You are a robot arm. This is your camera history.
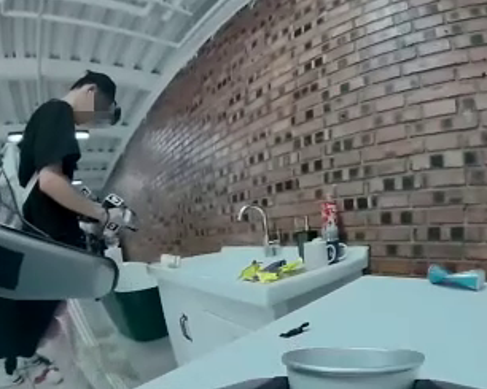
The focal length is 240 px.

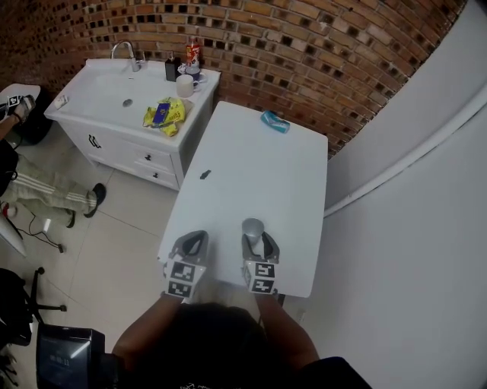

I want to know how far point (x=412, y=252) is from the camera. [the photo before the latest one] The camera sees point (x=412, y=252) at a depth of 64.0 cm.
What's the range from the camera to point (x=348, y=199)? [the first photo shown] As far as I can tell, point (x=348, y=199) is 87.7 cm from the camera.
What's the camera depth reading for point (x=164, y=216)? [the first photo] Point (x=164, y=216) lies at roughly 257.1 cm from the camera.
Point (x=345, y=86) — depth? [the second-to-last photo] The distance between the lens and point (x=345, y=86) is 92.1 cm.
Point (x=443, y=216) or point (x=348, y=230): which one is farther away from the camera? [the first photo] Of point (x=443, y=216) and point (x=348, y=230), the one sitting further away is point (x=348, y=230).
